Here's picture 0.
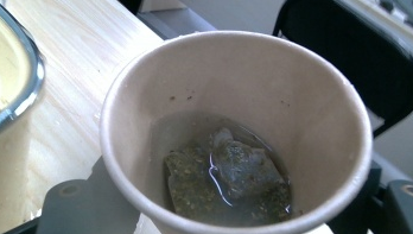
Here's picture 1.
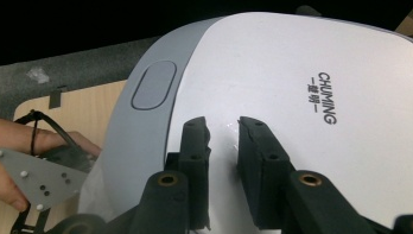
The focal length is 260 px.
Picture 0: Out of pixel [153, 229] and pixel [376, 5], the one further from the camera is pixel [376, 5].
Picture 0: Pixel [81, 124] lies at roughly 236 mm from the camera.
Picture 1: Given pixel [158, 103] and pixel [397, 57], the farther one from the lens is pixel [397, 57].
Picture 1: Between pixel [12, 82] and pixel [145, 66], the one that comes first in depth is pixel [145, 66].
